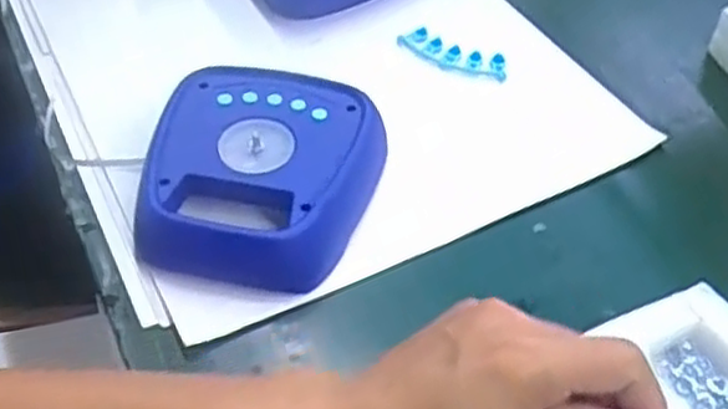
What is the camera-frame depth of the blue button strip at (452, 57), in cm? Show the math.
Opposite edges: (397, 37), (506, 75)
Physical size across the line of sight ≈ 9.6 cm
Size in the image = √((506 - 397)² + (75 - 37)²) = 115 px
Focal length ≈ 850 px
Depth = focal length × physical size / size in the image = 850 × 9.6 / 115 = 71.0 cm
